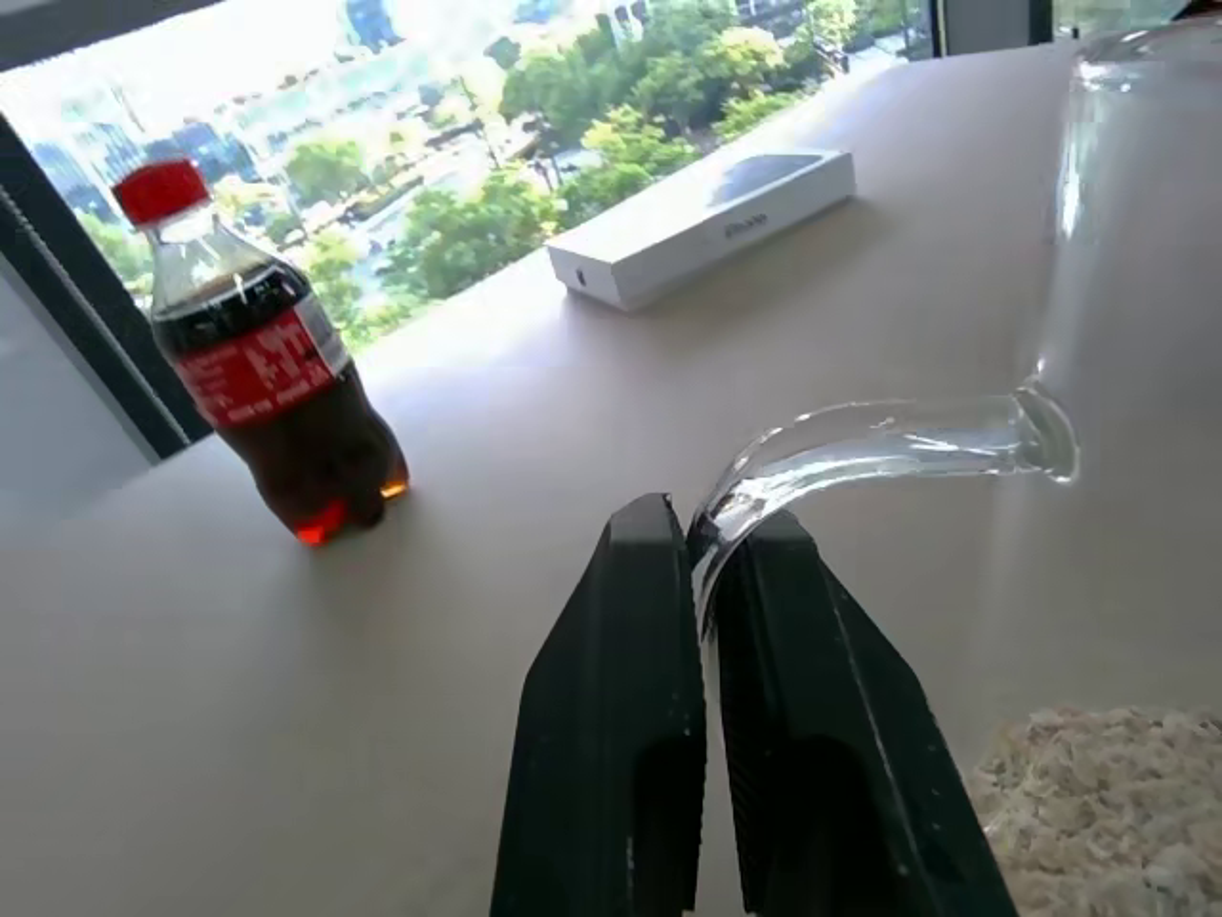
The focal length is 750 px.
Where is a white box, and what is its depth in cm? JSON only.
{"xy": [707, 226], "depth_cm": 41.8}
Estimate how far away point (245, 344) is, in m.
0.258
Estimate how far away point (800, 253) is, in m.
0.416
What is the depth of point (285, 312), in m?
0.266
